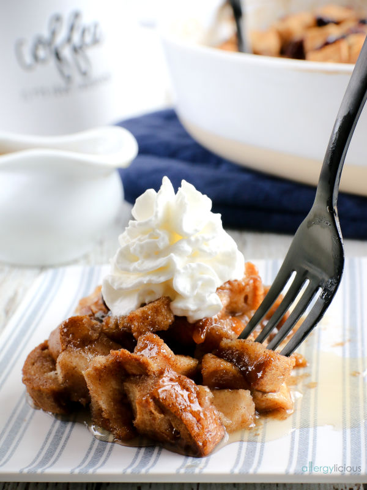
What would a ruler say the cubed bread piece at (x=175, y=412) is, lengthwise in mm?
42mm
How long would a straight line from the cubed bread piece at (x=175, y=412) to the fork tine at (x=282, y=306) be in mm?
76mm
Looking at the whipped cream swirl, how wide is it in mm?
51mm
